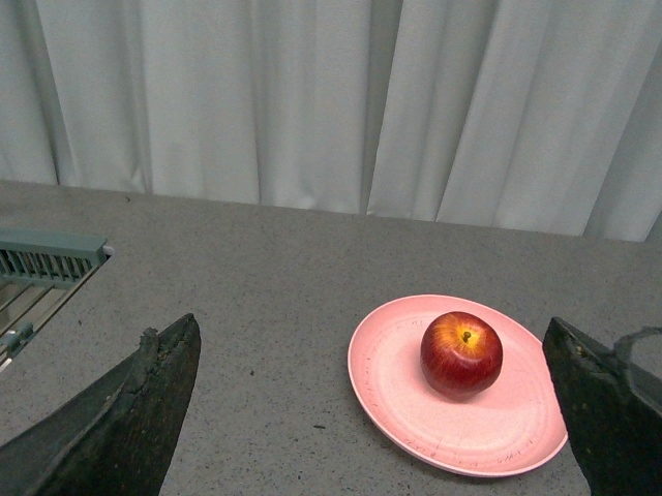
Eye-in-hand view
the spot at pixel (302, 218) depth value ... 28.7 in
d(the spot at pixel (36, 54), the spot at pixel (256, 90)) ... 14.6 in
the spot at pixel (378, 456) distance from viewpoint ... 14.5 in
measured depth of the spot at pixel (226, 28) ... 24.0 in
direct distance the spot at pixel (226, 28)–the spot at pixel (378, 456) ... 23.8 in
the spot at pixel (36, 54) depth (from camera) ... 26.6 in
